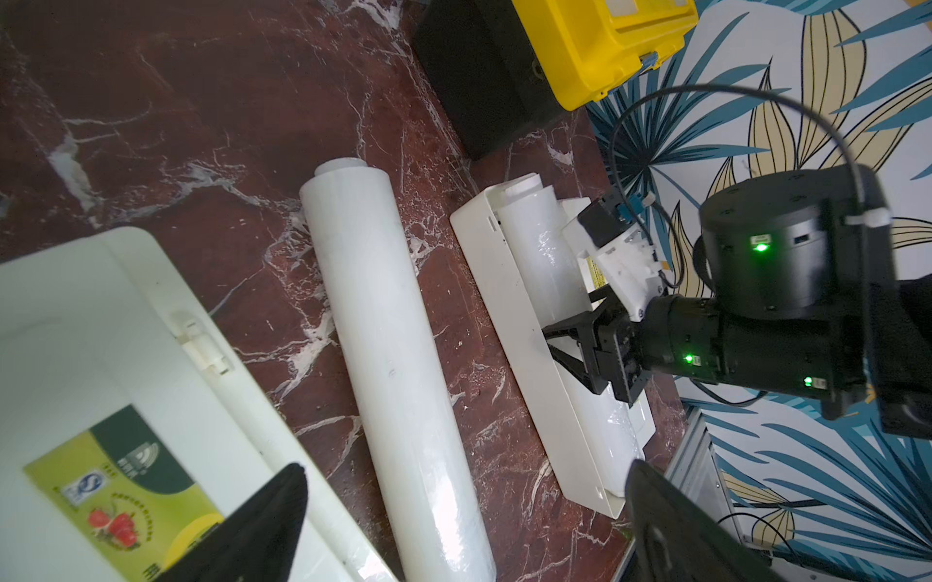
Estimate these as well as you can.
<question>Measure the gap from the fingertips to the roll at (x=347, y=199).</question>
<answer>7.3 inches</answer>
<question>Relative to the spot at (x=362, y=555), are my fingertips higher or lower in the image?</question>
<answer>higher</answer>
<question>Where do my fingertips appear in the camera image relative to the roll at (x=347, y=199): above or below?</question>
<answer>below</answer>
